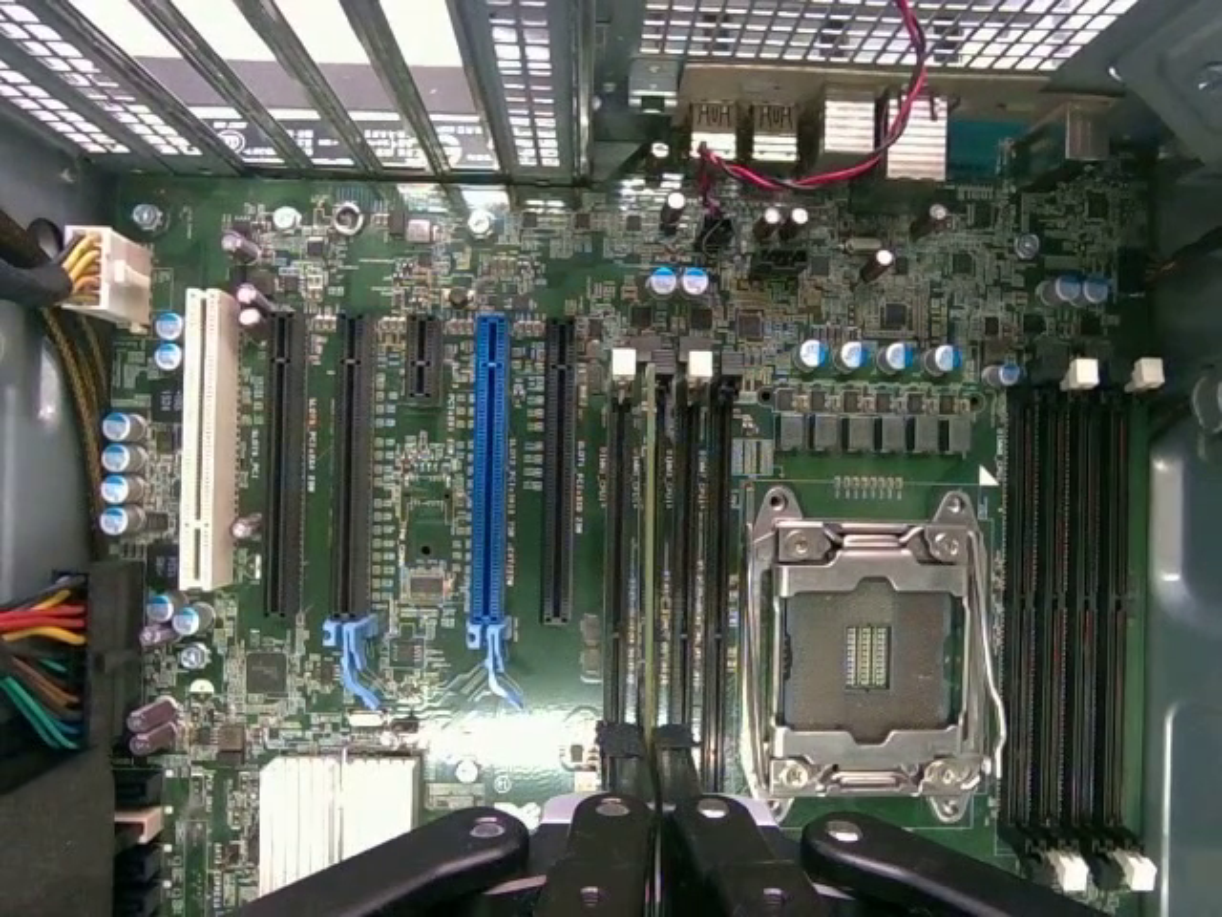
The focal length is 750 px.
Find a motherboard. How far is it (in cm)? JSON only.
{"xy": [516, 478], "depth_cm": 22.7}
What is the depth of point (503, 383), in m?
0.223
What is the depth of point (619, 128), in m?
0.224
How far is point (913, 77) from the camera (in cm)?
18.9
